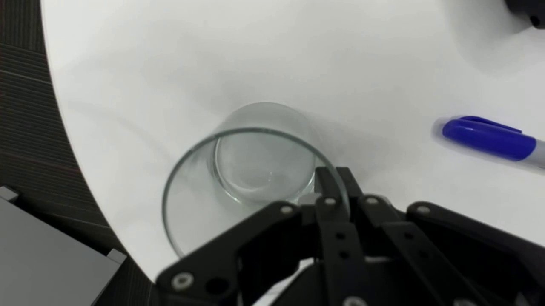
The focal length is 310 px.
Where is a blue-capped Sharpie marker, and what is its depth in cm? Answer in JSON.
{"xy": [475, 132], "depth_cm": 19.8}
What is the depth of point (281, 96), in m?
0.206
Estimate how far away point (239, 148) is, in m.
0.218
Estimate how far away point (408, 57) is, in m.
0.198
